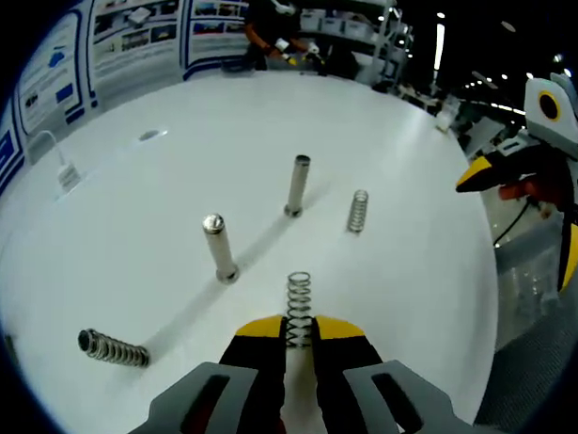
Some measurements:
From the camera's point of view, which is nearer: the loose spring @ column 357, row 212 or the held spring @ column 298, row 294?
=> From the camera's viewpoint, the closer of the loose spring @ column 357, row 212 and the held spring @ column 298, row 294 is the held spring.
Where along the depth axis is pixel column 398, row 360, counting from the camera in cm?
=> The depth of pixel column 398, row 360 is 10 centimetres.
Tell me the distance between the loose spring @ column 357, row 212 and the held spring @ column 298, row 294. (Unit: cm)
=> As the crow flies, the loose spring @ column 357, row 212 to the held spring @ column 298, row 294 is 10 centimetres.
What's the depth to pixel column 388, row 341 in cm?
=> From the viewpoint of this photo, pixel column 388, row 341 is 11 centimetres away.
